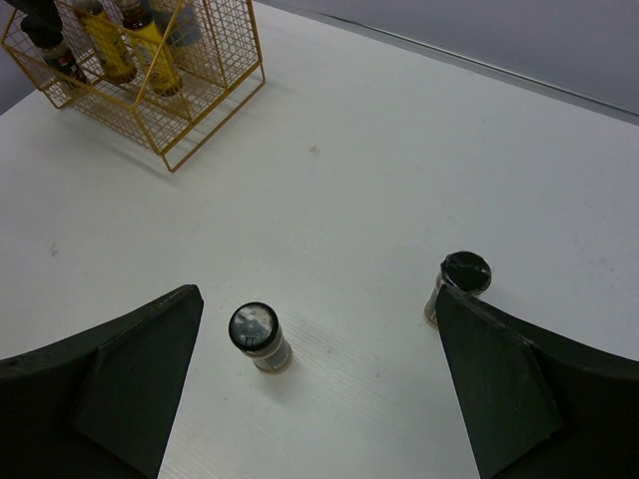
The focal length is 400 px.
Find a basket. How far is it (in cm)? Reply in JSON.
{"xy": [176, 75], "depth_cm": 54.9}
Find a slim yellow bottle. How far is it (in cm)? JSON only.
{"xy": [121, 70], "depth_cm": 56.3}
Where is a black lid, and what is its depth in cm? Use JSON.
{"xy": [43, 37], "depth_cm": 49.0}
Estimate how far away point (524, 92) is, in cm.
57.3
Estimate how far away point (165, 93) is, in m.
0.563
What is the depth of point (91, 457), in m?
0.081
